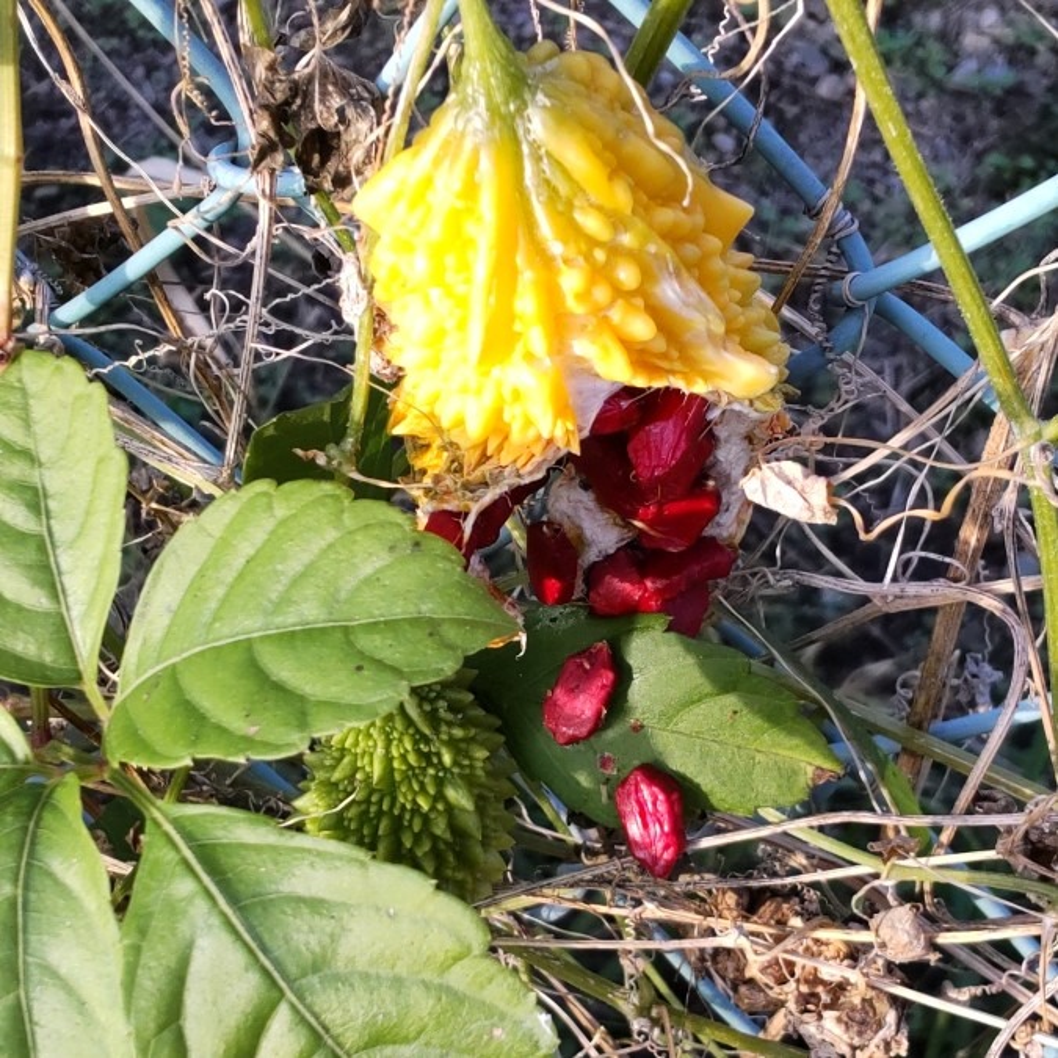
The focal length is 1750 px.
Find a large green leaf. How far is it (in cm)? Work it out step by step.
Position in the image: (289, 626)
Edges: (119, 695), (461, 560)
Size in the image = √((461 − 119)² + (695 − 560)²) = 368 px
Real size ≈ 5.7 cm
Distance = focal length × real size ÷ size in the image = 1750 × 5.7 ÷ 368 = 27.1 cm
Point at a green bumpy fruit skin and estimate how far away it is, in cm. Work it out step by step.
Position in the image: (419, 789)
Edges: (307, 753), (513, 822)
Size in the image = √((513 − 307)² + (822 − 753)²) = 217 px
Real size ≈ 3.6 cm
Distance = focal length × real size ÷ size in the image = 1750 × 3.6 ÷ 217 = 29.0 cm
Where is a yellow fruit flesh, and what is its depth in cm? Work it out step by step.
Position in the image: (554, 268)
Edges: (397, 431), (679, 134)
Size in the image = √((679 − 397)² + (431 − 134)²) = 410 px
Real size ≈ 5.9 cm
Distance = focal length × real size ÷ size in the image = 1750 × 5.9 ÷ 410 = 25.2 cm
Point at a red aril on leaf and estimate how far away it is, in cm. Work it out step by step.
Position in the image: (652, 818)
Edges: (640, 765), (665, 876)
Size in the image = √((665 − 640)² + (876 − 765)²) = 114 px
Real size ≈ 1.9 cm
Distance = focal length × real size ÷ size in the image = 1750 × 1.9 ÷ 114 = 29.2 cm
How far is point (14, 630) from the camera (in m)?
0.28
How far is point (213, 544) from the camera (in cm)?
28.0
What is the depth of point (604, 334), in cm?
25.4
